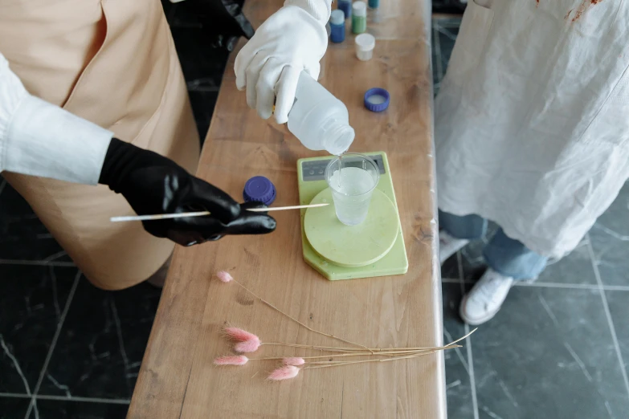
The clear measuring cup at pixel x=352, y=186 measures 2.5 in across.
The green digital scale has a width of 5.8 in.
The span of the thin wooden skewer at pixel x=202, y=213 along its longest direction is 9.8 in.
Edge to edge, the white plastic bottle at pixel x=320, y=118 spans 3.0 in.
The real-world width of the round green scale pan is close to 4.8 in.
